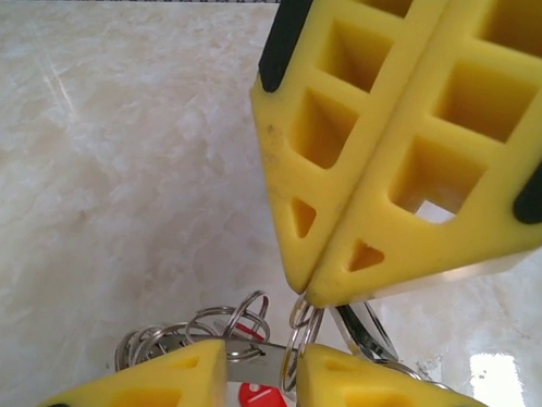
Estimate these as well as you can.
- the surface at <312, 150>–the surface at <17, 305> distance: 0.279 metres
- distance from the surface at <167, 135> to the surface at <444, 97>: 0.356 metres
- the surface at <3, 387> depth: 0.245 metres
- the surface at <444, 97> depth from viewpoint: 0.061 metres
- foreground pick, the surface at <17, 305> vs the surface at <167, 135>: the surface at <17, 305>
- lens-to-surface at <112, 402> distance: 0.067 metres
